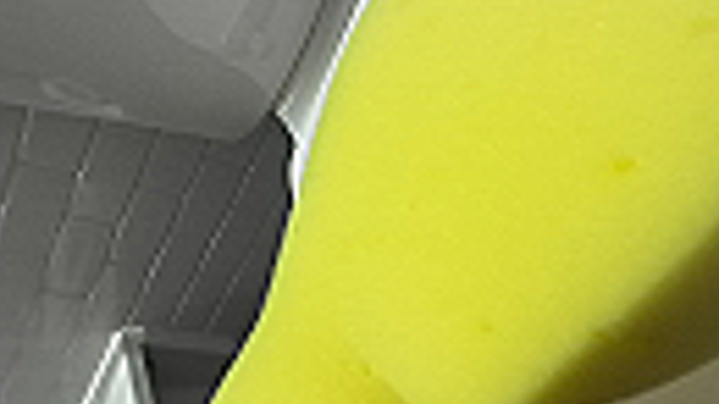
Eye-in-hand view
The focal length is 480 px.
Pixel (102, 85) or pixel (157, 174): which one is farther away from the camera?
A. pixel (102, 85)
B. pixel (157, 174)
B
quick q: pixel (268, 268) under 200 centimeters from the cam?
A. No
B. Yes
B
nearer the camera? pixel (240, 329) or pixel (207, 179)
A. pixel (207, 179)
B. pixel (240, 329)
A
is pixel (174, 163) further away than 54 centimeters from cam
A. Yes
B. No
A
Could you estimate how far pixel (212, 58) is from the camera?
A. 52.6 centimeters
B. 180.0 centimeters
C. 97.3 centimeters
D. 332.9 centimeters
A
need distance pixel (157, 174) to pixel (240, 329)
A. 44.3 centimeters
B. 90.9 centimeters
A
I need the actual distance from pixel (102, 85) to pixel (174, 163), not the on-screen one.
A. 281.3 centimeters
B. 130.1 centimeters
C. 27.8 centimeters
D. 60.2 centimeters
C
